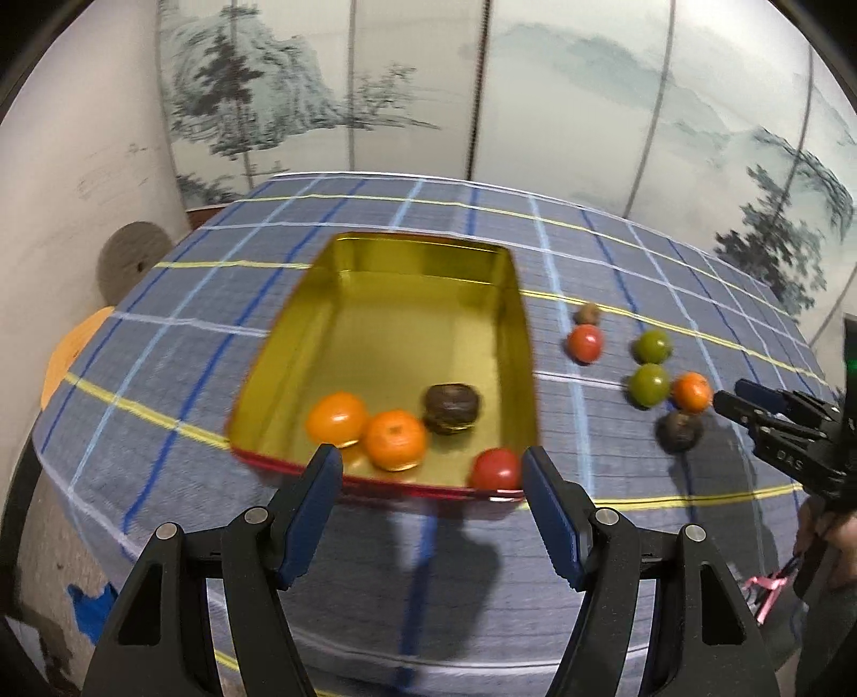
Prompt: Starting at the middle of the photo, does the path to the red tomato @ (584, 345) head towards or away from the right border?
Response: Towards

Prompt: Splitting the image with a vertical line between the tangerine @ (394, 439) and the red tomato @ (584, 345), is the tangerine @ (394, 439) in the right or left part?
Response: Left

